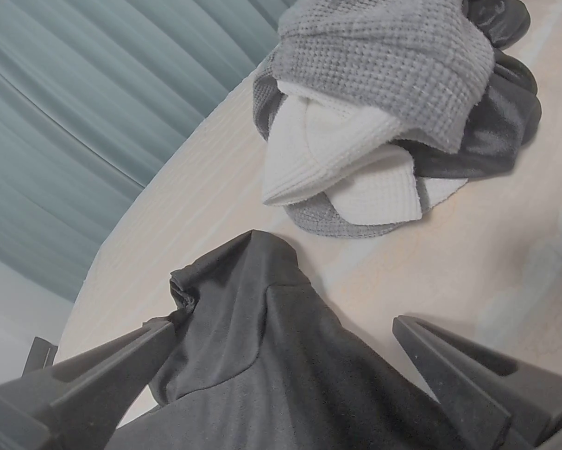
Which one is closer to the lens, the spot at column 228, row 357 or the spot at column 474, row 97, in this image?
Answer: spot at column 474, row 97
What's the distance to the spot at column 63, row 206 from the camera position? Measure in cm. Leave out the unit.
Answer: 129.2
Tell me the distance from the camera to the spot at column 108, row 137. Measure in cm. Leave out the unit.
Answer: 113.2
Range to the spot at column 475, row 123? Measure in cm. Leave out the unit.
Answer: 7.8
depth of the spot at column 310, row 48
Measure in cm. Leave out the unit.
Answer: 8.2
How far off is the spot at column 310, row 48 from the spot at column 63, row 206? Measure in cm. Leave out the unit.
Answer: 193.8
